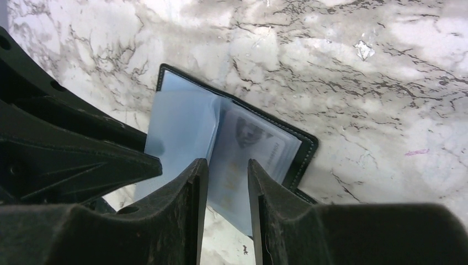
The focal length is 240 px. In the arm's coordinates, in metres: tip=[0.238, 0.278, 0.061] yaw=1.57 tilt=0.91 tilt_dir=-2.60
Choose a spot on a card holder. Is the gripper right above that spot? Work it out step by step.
Card holder: at (207, 125)
Where the gripper would land: (261, 151)
Gap right in the image ≈ -0.045 m
Gap up in the image ≈ 0.019 m
Image right, in the arm's axes = (cos(yaw), sin(yaw)) = (cos(1.57), sin(1.57)) = (0.001, 1.000)
Image up, in the arm's axes = (-sin(yaw), cos(yaw)) = (-1.000, 0.001)
Move = gap right · image right + gap up · image up = -0.045 · (0.001, 1.000) + 0.019 · (-1.000, 0.001) = (-0.019, -0.045) m
Goal = tip + move = (0.238, 0.278) + (-0.019, -0.045) = (0.219, 0.233) m
Length of the move = √((-0.019)² + (-0.045)²) = 0.049 m
Lined up (within 0.02 m)? 0.049 ≥ 0.02, so no
